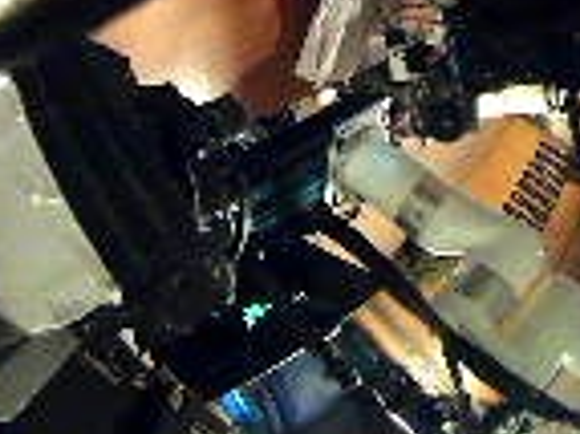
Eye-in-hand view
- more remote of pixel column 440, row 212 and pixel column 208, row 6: pixel column 440, row 212
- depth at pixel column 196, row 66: 7.2 in
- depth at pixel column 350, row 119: 17.1 in
